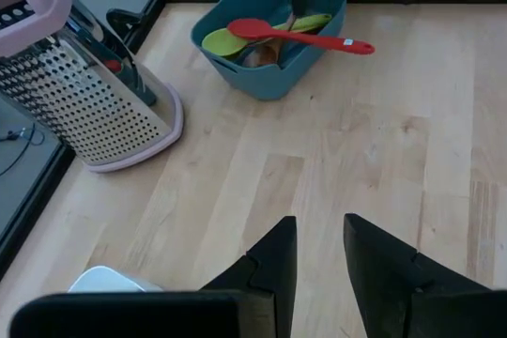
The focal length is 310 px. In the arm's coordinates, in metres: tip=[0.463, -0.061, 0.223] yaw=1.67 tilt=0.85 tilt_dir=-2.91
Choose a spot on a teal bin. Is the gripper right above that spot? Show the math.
Teal bin: at (267, 69)
Where the gripper would land: (331, 295)
Offset right in the picture: about -0.060 m
Offset up in the picture: about 0.249 m
Picture right, in the arm's axes = (cos(yaw), sin(yaw)) = (cos(1.67), sin(1.67)) = (-0.099, 0.995)
Picture up, in the arm's axes = (-sin(yaw), cos(yaw)) = (-0.995, -0.099)
Move = offset right * picture right + offset up * picture up = -0.060 * (-0.099, 0.995) + 0.249 * (-0.995, -0.099) = (-0.242, -0.084) m
New position = tip + move = (0.463, -0.061) + (-0.242, -0.084) = (0.221, -0.145) m
Length of the move = sqrt((-0.242)^2 + (-0.084)^2) = 0.256 m
Lined up (within 0.02 m)? 0.256 >= 0.02, so no
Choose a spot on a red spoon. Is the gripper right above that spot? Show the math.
Red spoon: at (300, 35)
Where the gripper would land: (331, 295)
Offset right in the picture: about -0.019 m
Offset up in the picture: about 0.308 m
Picture right, in the arm's axes = (cos(yaw), sin(yaw)) = (cos(1.67), sin(1.67)) = (-0.099, 0.995)
Picture up, in the arm's axes = (-sin(yaw), cos(yaw)) = (-0.995, -0.099)
Move = offset right * picture right + offset up * picture up = -0.019 * (-0.099, 0.995) + 0.308 * (-0.995, -0.099) = (-0.305, -0.049) m
New position = tip + move = (0.463, -0.061) + (-0.305, -0.049) = (0.158, -0.110) m
Length of the move = sqrt((-0.305)^2 + (-0.049)^2) = 0.309 m
Lined up (within 0.02 m)? 0.309 >= 0.02, so no
